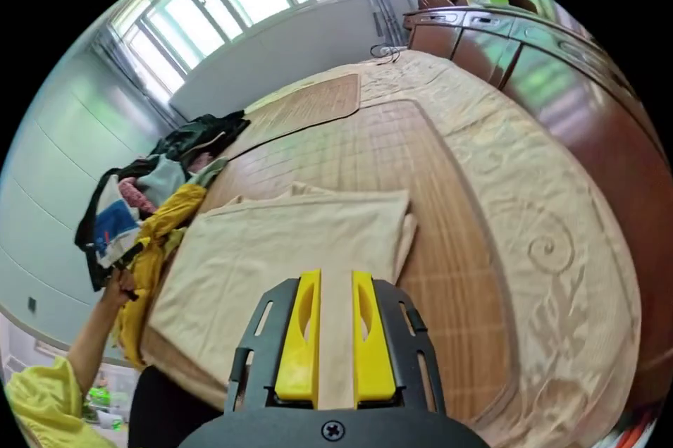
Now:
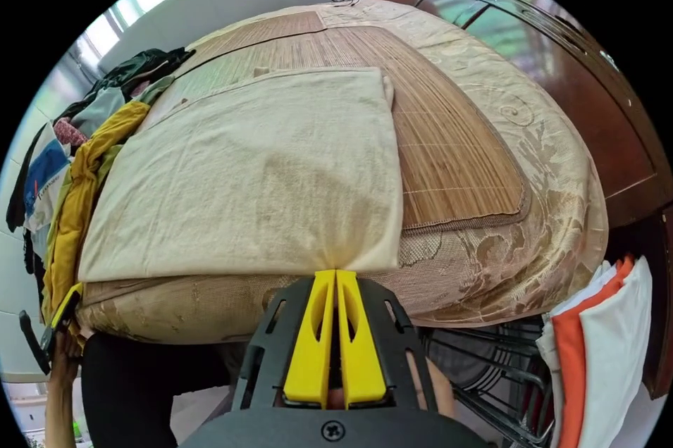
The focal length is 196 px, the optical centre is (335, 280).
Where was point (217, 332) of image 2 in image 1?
hidden
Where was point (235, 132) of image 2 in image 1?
[263, 275]
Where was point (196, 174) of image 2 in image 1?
[236, 306]
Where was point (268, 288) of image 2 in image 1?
hidden
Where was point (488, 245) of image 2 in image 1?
hidden
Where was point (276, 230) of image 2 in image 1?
hidden
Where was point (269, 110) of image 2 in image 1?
[288, 256]
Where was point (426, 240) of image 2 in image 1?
hidden
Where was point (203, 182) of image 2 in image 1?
[239, 318]
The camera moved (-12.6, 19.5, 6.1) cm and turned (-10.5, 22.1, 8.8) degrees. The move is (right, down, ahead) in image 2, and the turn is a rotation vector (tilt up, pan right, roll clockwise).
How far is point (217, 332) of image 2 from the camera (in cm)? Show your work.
In image 1: hidden, so can't triangulate
Estimated depth: about 25.6 cm
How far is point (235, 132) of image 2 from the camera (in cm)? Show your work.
In image 1: (263, 275)
Lens distortion: too large to triangulate
Estimated depth: about 23.5 cm
